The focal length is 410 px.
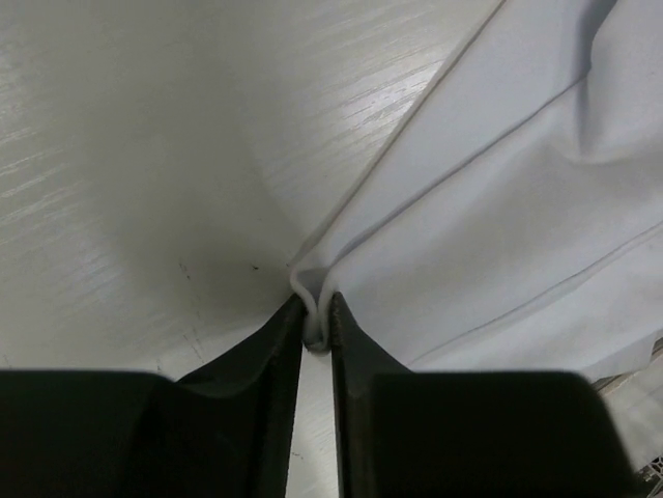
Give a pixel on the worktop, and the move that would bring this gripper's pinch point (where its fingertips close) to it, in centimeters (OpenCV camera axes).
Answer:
(135, 156), offset (-4.3, -4.1, -4.9)

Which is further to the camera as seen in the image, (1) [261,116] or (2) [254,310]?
(2) [254,310]

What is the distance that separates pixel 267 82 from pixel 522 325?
18.9cm

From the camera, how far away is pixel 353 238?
14.4 centimetres

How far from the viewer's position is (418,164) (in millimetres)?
137

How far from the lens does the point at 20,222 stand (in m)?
0.099

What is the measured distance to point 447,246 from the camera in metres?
0.167

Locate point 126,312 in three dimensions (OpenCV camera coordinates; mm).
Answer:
(-63, 18, 124)

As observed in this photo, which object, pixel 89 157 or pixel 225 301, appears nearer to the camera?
pixel 89 157

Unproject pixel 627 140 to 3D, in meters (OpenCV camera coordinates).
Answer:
(0.121, -0.046, 0.164)

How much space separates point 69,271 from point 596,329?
0.909 ft

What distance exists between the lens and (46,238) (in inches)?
4.05

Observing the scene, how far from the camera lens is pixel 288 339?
0.102m

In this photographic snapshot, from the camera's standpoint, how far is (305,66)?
0.344ft

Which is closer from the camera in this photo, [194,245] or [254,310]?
[194,245]

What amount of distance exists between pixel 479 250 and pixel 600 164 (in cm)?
6.3

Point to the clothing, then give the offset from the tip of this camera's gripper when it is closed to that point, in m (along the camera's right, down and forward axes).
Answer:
(497, 206), offset (0.074, -0.035, 0.016)

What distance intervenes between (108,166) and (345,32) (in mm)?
69

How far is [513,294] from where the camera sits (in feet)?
0.666
